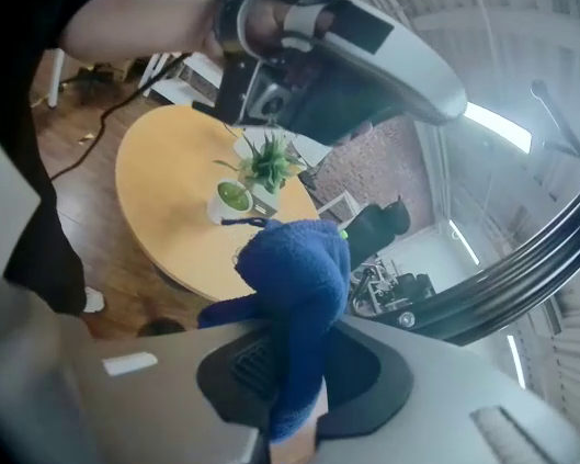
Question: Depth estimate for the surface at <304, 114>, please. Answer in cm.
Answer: 11.7 centimetres.

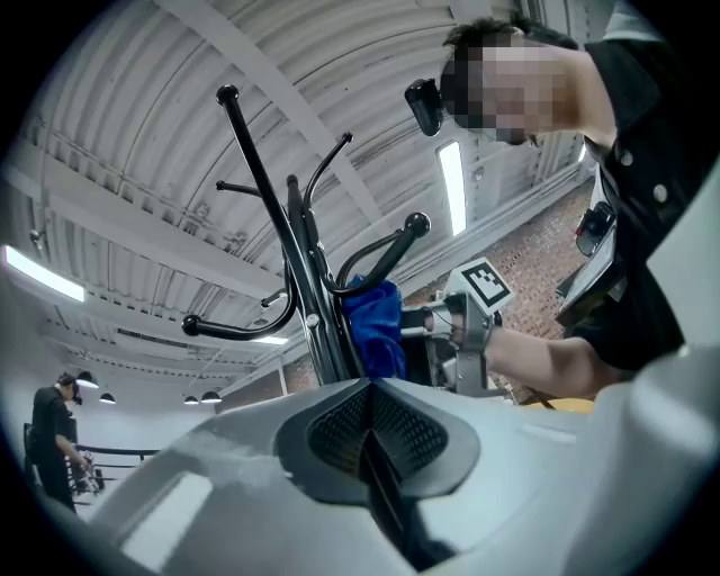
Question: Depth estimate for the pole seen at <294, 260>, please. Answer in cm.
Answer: 15.7 centimetres.

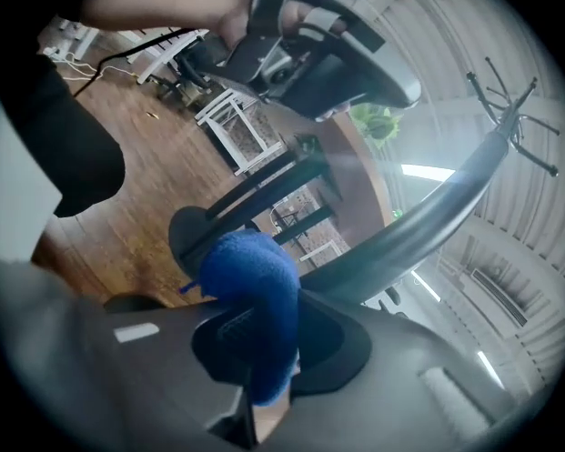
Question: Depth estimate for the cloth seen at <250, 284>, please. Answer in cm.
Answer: 8.8 centimetres.

